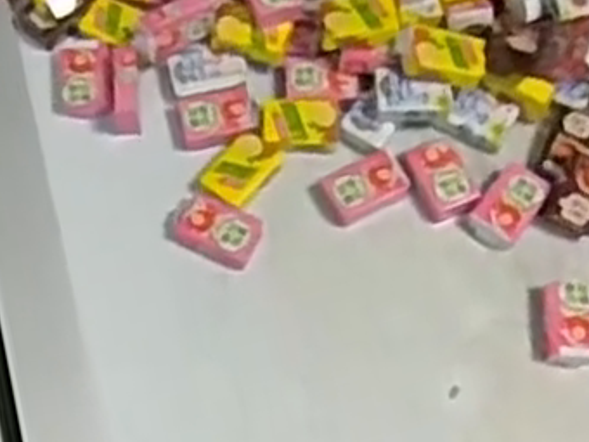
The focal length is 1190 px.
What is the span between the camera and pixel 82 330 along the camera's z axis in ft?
1.24

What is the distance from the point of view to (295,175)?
0.40 metres

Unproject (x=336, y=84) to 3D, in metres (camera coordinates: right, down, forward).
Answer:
(0.014, -0.046, 0.415)

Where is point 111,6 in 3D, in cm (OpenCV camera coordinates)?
(-6.5, -7.5, 42.6)

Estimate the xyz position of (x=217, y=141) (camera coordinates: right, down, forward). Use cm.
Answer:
(-2.6, -2.6, 40.5)

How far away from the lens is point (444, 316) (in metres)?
0.39

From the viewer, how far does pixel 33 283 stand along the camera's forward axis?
0.39 m

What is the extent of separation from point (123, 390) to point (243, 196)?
76 mm

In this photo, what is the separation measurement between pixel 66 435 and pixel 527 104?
0.19m

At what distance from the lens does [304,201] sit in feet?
1.31

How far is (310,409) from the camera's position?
0.37m

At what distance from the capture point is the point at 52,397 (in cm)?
36.8

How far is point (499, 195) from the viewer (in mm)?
399

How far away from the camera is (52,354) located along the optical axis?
375 millimetres
